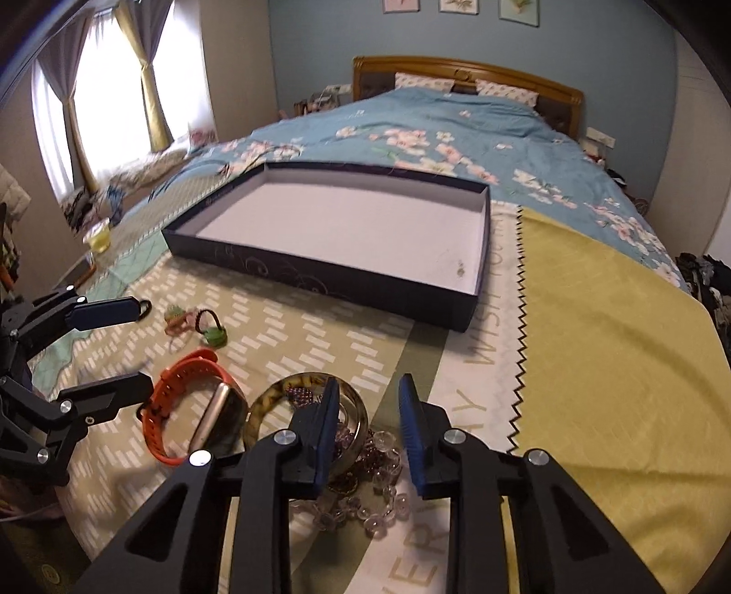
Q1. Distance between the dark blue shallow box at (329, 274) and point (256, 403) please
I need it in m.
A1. 0.090 metres.

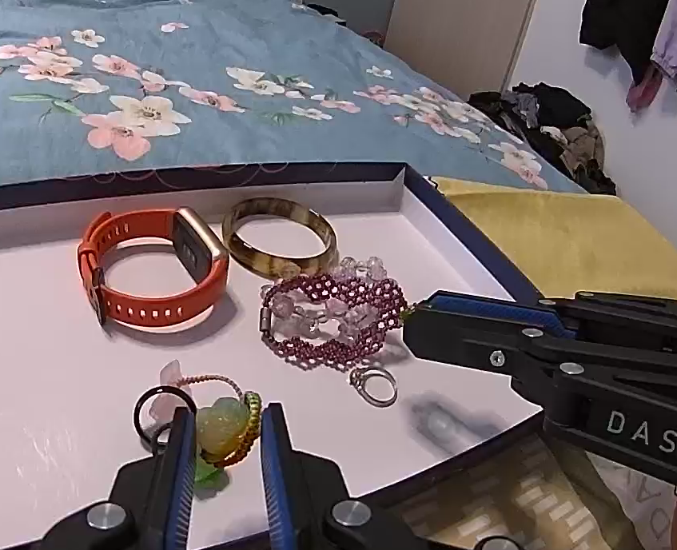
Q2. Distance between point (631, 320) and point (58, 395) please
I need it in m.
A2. 0.214 metres.

